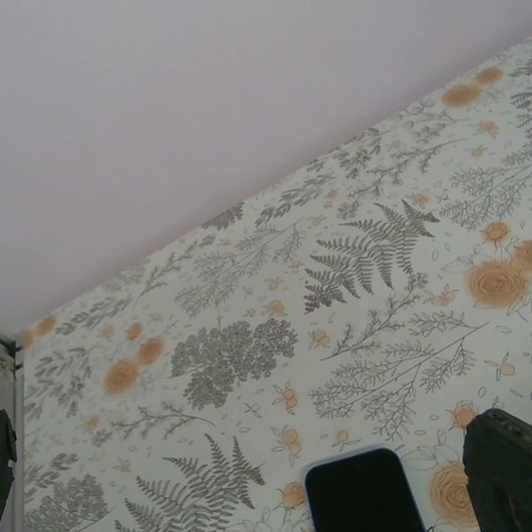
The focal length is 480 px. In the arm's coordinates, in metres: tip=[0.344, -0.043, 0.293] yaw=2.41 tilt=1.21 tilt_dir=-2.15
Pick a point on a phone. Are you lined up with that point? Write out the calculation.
Phone: pixel (361, 499)
Where the gripper would land if lowered straight down: below the image
Gap right in the image: about -0.023 m
Gap up in the image: about 0.066 m
Image right, in the arm's axes = (cos(yaw), sin(yaw)) = (cos(2.41), sin(2.41)) = (-0.744, 0.668)
Image up, in the arm's axes = (-sin(yaw), cos(yaw)) = (-0.668, -0.744)
Move = gap right * image right + gap up * image up = -0.023 * (-0.744, 0.668) + 0.066 * (-0.668, -0.744) = (-0.027, -0.064) m
Target = tip + move = (0.344, -0.043) + (-0.027, -0.064) = (0.317, -0.107) m
Distance to move = sqrt((-0.027)^2 + (-0.064)^2) = 0.069 m
Lined up (within 0.02 m)? 0.069 >= 0.02, so no
